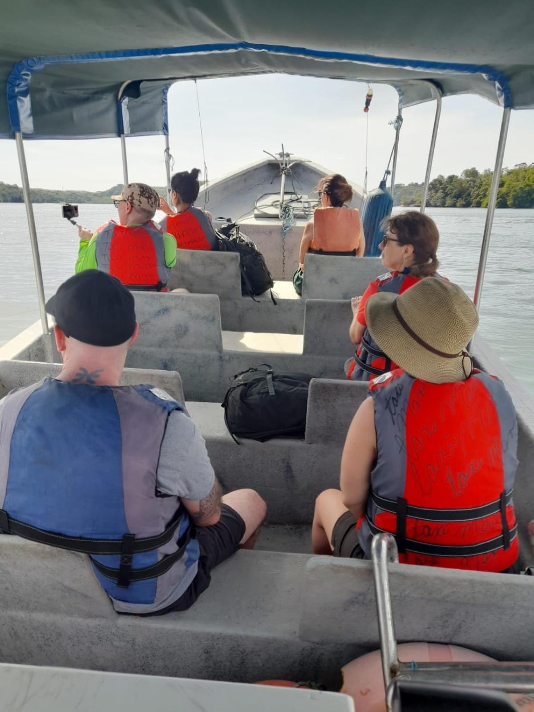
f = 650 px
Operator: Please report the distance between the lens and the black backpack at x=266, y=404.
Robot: 2.63 meters.
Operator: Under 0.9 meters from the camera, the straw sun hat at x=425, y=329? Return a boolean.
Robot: False
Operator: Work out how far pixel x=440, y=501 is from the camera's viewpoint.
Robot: 1.72 meters.
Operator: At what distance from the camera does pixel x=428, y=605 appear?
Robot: 1.61 meters.
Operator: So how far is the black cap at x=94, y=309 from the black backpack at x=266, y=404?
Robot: 1.16 meters.
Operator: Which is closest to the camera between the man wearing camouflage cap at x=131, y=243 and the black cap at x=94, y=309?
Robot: The black cap.
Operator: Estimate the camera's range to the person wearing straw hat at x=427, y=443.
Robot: 1.70 meters.
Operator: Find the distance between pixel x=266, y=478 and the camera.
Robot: 2.73 meters.
